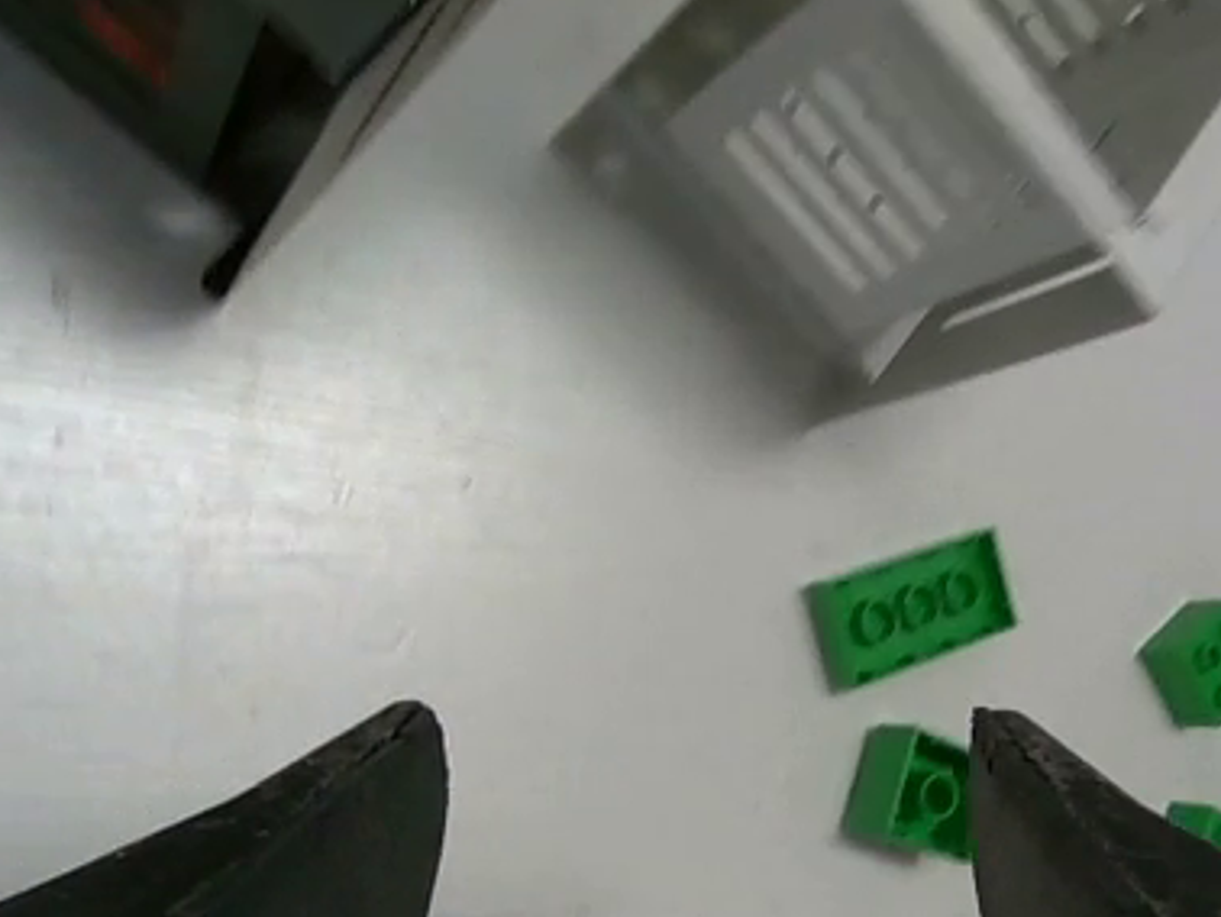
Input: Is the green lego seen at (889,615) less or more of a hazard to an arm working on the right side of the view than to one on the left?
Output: More
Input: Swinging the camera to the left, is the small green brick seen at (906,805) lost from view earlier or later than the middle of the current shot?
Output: Earlier
